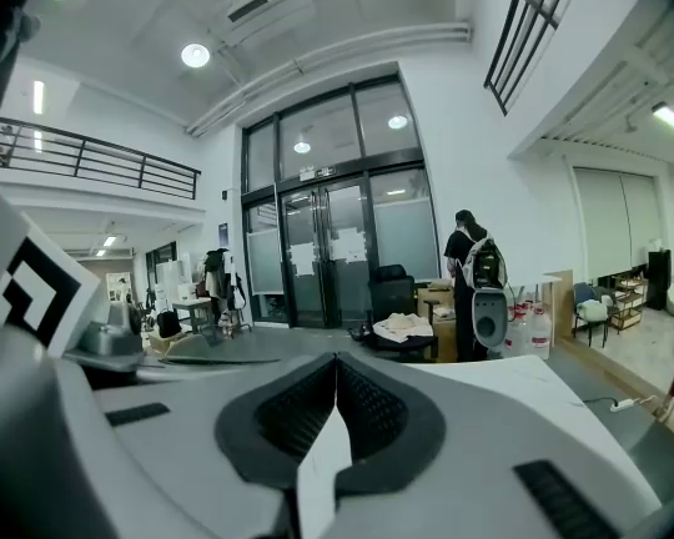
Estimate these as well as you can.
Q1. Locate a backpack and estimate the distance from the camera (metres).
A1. (473, 277), 1.34 meters

